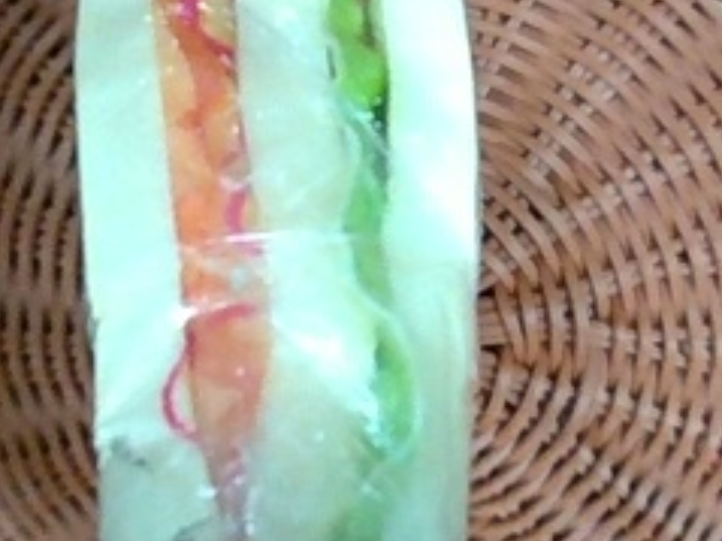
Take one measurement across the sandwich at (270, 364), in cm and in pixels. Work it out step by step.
True span ≈ 4.0 cm
Edges: (94, 373), (474, 354)
Span in the image = √((474 − 94)² + (373 − 354)²) = 380 px
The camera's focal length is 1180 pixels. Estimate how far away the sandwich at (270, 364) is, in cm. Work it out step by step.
Depth = focal length × true span ÷ span in the image = 1180 × 4.0 ÷ 380 = 12.4 cm
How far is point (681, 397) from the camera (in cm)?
24.0
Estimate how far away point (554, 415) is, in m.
0.24
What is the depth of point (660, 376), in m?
0.24
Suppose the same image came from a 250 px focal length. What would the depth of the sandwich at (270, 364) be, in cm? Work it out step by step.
Depth = focal length × true span ÷ span in the image = 250 × 4.0 ÷ 380 = 2.6 cm
